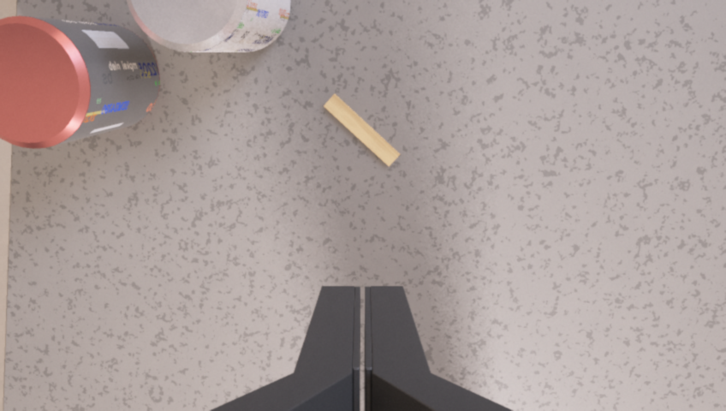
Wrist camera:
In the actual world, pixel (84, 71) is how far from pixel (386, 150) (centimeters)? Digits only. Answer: 20.3
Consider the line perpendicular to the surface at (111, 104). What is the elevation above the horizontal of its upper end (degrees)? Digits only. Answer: 0
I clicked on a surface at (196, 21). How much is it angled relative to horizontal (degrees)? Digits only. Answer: 0
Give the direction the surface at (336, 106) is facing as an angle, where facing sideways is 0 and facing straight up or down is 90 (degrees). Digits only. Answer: 90
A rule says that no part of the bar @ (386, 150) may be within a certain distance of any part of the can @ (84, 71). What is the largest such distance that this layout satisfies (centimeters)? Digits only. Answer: 11.9
